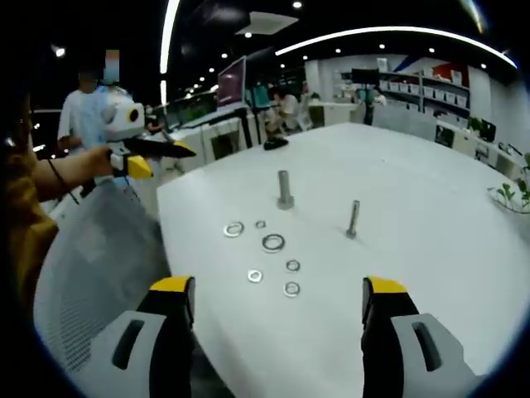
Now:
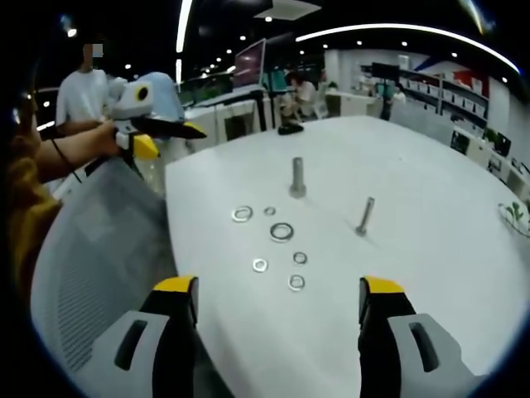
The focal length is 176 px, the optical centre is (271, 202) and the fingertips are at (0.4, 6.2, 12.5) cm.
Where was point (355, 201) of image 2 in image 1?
[342, 206]
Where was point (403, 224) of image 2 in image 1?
[392, 222]
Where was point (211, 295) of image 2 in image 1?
[210, 305]
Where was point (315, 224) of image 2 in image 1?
[305, 232]
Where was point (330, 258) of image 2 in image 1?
[323, 263]
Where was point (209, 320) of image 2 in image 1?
[211, 333]
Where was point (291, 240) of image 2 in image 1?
[282, 249]
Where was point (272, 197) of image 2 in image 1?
[261, 211]
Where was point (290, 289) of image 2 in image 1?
[286, 295]
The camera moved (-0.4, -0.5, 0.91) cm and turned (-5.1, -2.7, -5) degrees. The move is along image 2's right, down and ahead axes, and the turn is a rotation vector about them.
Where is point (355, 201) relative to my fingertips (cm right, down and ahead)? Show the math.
Match in image 1: (342, 206)
Lens distortion: small
With the camera's turn undone = (342, 206) rotated by (5.1, 2.7, 5) degrees = (352, 197)
Disparity in y = 197 - 201 = -4 px, too small to triangulate
Depth ≈ 28.1 cm
Right of the camera ≈ 14.6 cm
Down from the camera ≈ -0.2 cm
From the fingertips = (right, down, depth) - fingertips = (14.6, -0.2, 28.1) - (0.4, 6.2, 12.5) = (14.2, -6.4, 15.6) cm
Between the fingers? no
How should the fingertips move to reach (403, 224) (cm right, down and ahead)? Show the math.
Match in image 1: (392, 222)
Lens distortion: too large to triangulate
Depth ≈ 22.3 cm
Right of the camera ≈ 21.3 cm
Down from the camera ≈ 3.5 cm
From the fingertips = (right, down, depth) - fingertips = (21.3, 3.5, 22.3) - (0.4, 6.2, 12.5) = (20.9, -2.7, 9.8) cm
Between the fingers? no
